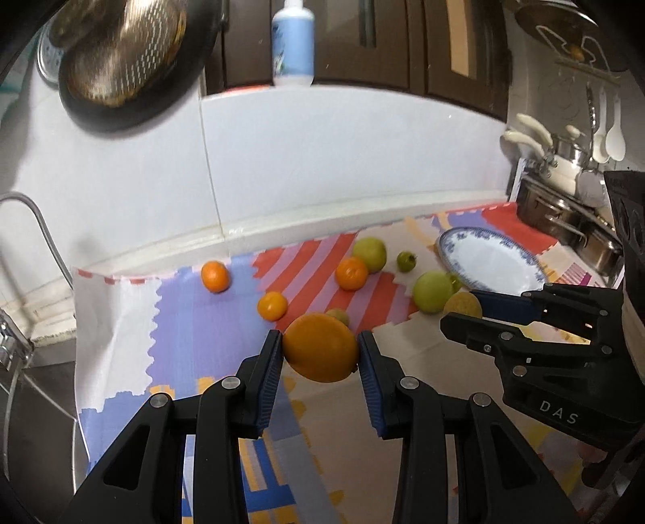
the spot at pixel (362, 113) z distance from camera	12.1 inches
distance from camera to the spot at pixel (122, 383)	7.6 inches
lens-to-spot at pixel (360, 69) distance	12.4 inches
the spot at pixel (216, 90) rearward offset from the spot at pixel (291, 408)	3.0 inches
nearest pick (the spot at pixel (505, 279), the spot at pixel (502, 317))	the spot at pixel (502, 317)
